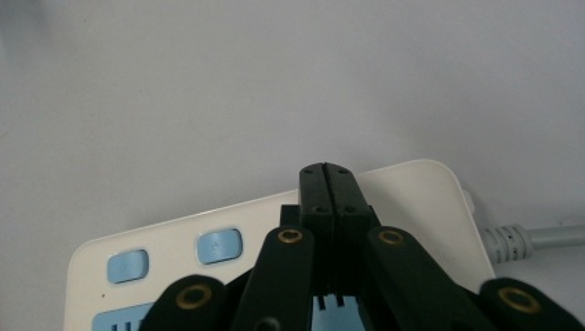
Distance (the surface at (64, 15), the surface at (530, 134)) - 31.8 cm
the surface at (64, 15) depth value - 23.4 cm
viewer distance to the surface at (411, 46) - 15.2 cm
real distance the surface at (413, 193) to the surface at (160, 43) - 18.4 cm
